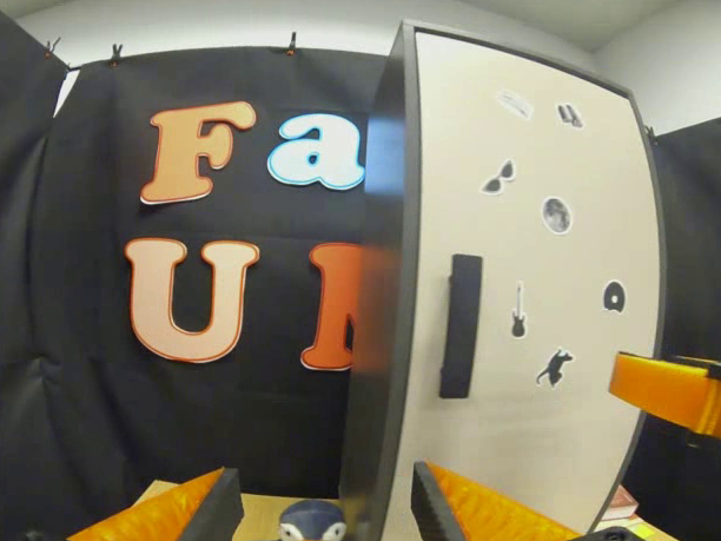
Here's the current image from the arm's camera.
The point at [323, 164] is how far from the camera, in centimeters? 87.8
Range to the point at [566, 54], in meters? 1.261
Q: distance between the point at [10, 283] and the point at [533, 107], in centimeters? 107.5
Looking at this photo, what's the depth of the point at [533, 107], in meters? 0.394
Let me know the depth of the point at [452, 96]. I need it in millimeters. 382
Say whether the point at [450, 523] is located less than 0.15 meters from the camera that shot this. yes
